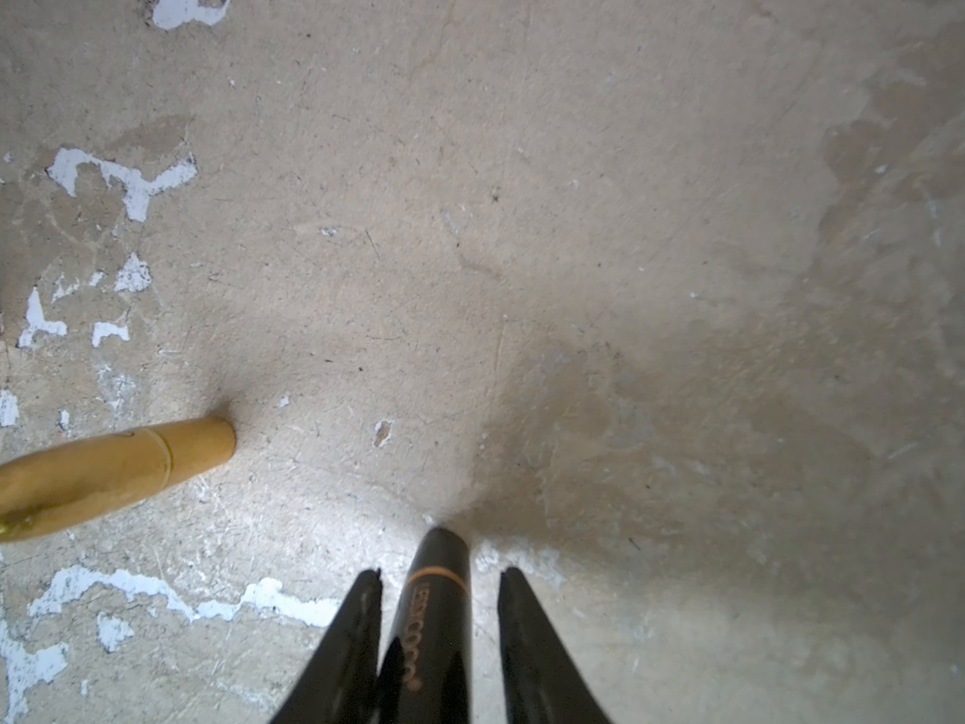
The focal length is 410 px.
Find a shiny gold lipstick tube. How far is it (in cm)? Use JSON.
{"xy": [82, 478], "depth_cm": 9.5}
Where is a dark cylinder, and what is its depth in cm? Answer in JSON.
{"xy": [428, 607], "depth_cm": 9.8}
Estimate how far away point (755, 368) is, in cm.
13.2
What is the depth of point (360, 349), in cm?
14.6
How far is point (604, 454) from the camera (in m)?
0.14
